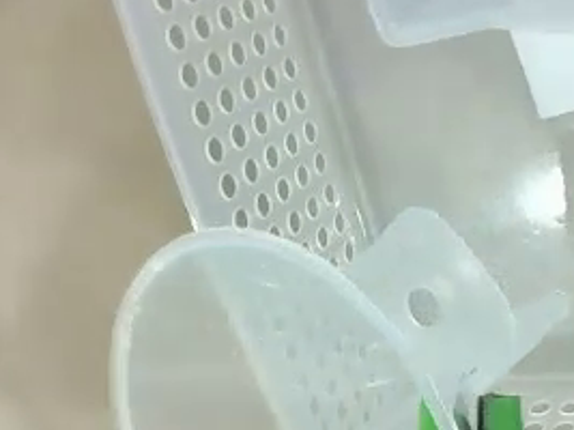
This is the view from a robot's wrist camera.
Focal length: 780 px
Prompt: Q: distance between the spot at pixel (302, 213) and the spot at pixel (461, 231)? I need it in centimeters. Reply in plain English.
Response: Estimated: 6.1 centimetres.

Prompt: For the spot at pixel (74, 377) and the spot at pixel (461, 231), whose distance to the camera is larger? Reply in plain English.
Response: The spot at pixel (74, 377), it's more distant.

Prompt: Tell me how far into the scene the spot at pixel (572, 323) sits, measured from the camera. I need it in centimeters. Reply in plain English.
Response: That's 27.6 centimetres.

